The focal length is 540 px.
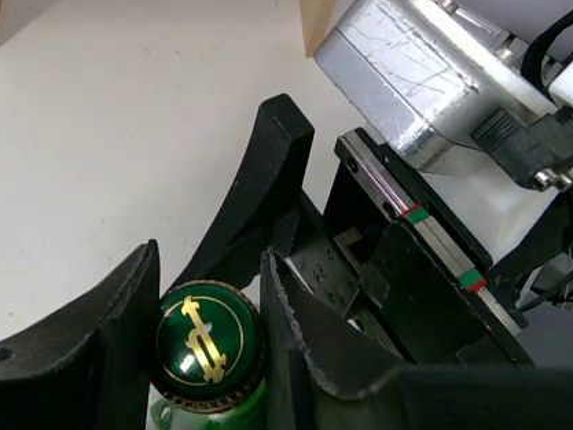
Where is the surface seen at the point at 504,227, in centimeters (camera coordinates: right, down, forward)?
(6.7, 0.4, 17.2)

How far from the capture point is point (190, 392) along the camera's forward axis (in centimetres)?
11.5

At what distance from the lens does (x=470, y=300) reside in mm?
156

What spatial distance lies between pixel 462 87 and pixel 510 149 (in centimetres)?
2.2

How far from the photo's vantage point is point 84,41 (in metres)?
0.611

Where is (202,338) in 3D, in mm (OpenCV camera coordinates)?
(-18, 27, 116)

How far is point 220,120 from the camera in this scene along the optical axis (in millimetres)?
599

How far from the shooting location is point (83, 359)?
0.075 m

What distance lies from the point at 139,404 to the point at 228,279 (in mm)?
112

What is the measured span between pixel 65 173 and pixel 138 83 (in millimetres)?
137

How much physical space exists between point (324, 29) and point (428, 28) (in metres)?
0.507

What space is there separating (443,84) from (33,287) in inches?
18.55

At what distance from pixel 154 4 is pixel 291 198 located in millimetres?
537

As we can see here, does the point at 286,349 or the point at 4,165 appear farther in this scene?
the point at 4,165

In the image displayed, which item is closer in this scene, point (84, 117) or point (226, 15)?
point (84, 117)

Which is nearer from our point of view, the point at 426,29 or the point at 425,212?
the point at 426,29

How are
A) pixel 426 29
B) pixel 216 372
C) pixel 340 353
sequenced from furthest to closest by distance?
pixel 426 29, pixel 216 372, pixel 340 353

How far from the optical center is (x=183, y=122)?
59.1 cm

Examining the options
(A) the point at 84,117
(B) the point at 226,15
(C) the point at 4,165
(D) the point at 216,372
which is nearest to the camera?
(D) the point at 216,372

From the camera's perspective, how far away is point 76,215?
1.745 ft

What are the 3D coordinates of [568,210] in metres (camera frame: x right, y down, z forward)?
(0.100, -0.002, 0.201)

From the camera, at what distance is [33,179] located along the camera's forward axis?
21.22 inches

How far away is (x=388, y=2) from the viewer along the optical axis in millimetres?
142
